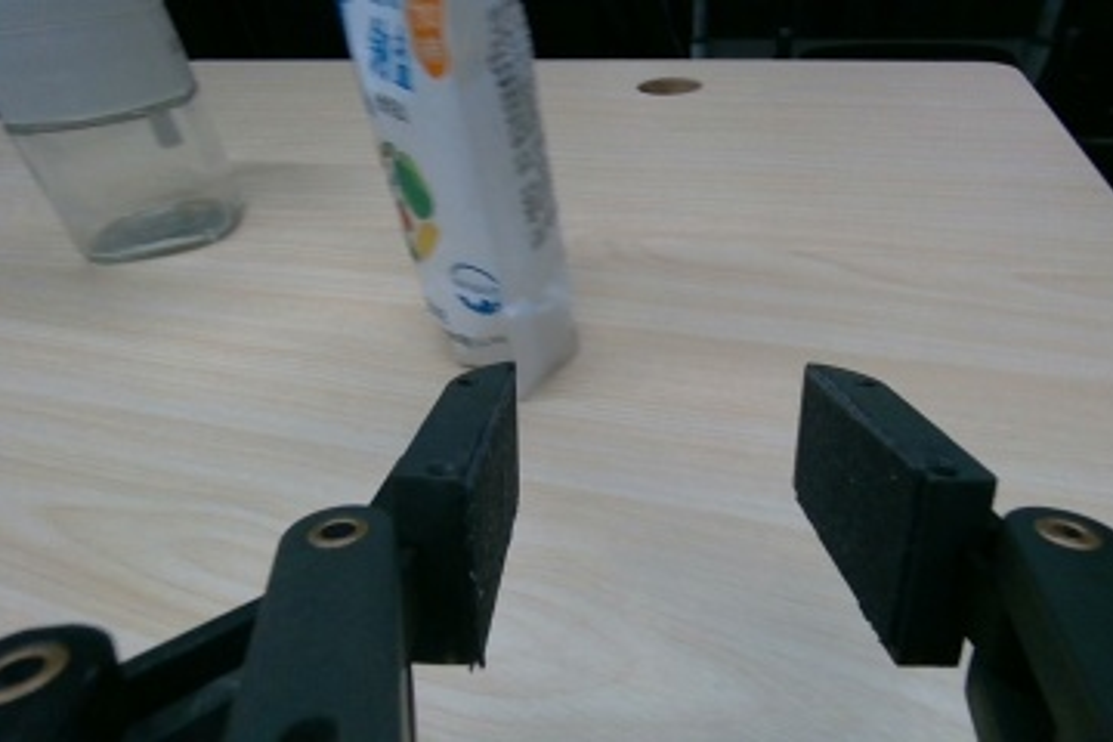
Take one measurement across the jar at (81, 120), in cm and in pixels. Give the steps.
True span ≈ 7.9 cm
Endpoints: (16, 150), (189, 73)
Span in pixels = √((189 - 16)² + (150 - 73)²) = 189 px
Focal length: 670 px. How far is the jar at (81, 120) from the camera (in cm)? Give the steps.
Distance = focal length × true span / span in pixels = 670 × 7.9 / 189 = 28.0 cm
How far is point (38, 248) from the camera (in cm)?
34.5
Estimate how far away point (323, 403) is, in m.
0.226
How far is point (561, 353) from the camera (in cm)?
22.8
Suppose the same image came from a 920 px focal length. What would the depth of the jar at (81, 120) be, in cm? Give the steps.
Distance = focal length × true span / span in pixels = 920 × 7.9 / 189 = 38.5 cm
